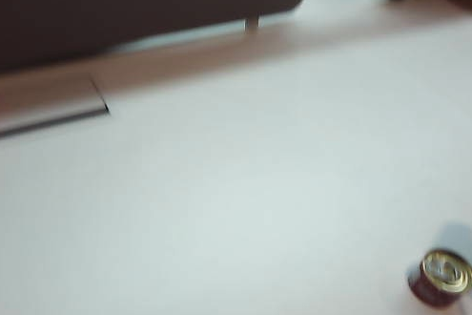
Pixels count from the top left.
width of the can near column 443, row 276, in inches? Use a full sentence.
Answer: The can near column 443, row 276 has a width of 2.5 in.
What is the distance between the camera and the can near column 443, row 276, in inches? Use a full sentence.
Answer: The picture puts the can near column 443, row 276 at a depth of 17.5 in.
